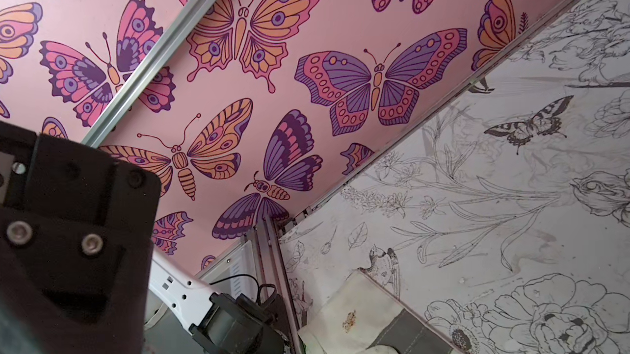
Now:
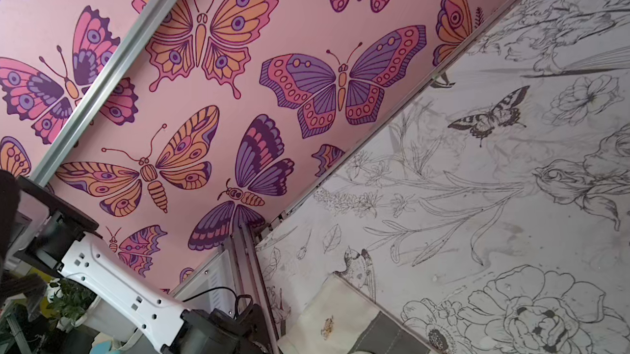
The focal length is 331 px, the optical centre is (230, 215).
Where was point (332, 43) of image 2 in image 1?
[370, 43]
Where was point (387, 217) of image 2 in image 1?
[415, 219]
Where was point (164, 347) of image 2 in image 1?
[192, 326]
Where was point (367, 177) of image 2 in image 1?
[397, 178]
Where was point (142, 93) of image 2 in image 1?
[179, 82]
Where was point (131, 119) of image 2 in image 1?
[167, 107]
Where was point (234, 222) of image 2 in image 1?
[259, 214]
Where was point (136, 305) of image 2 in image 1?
[167, 284]
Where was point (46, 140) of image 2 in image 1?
[86, 123]
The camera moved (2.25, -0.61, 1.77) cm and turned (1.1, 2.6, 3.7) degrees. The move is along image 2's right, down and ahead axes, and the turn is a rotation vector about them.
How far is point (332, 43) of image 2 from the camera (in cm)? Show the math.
Same point in image 1: (370, 43)
Lens distortion: small, but non-square pixels can throw off triangulation
Estimated depth ~ 57.2 cm
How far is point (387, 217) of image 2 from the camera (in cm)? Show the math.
Same point in image 1: (415, 219)
Lens distortion: small
With the camera's turn undone = (415, 219) rotated by (-1.1, -2.6, -3.7) degrees = (396, 214)
Disparity in x = 396 - 387 = 9 px, too small to triangulate
Estimated depth ~ 47.2 cm
